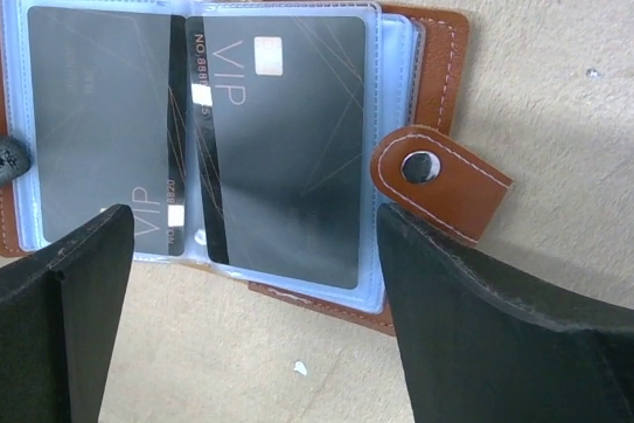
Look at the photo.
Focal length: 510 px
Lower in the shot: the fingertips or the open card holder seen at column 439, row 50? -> The fingertips.
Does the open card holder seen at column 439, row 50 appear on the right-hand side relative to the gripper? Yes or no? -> Yes.
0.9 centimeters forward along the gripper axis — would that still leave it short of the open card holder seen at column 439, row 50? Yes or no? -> Yes.
